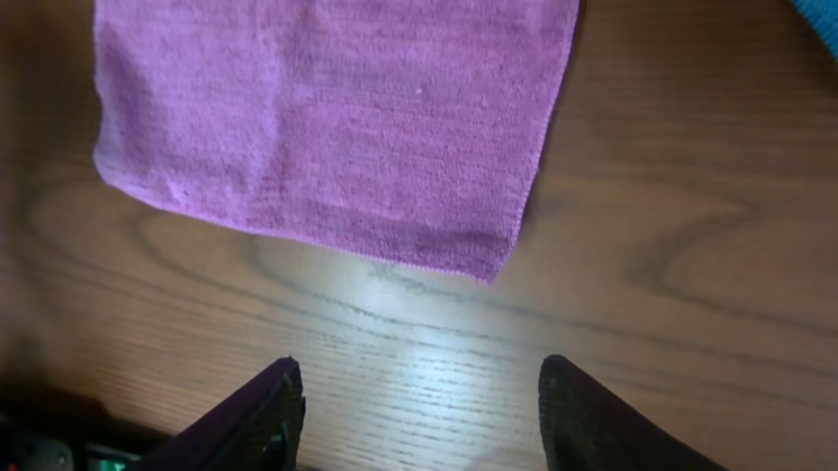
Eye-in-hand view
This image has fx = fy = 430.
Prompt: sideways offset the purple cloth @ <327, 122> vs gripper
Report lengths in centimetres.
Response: Left 5.0 centimetres.

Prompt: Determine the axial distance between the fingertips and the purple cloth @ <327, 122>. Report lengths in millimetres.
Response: Approximately 172 millimetres.

